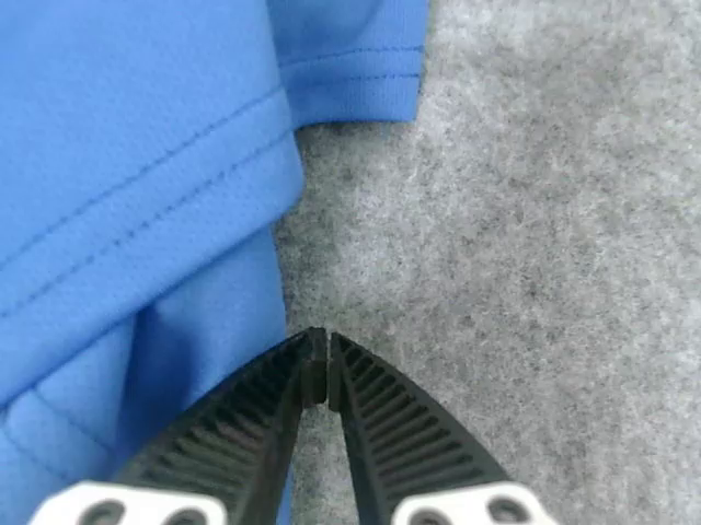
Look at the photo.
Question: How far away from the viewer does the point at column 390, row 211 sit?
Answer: 142 mm

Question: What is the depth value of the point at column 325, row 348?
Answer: 121 mm

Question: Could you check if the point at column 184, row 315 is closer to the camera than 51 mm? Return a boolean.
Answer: false

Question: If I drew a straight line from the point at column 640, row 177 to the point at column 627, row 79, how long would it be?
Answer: 30 mm

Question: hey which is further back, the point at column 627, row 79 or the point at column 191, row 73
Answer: the point at column 627, row 79

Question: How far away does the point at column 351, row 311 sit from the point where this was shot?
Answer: 138 mm

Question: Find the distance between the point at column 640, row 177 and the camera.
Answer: 145 mm

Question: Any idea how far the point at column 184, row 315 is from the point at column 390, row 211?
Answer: 65 mm

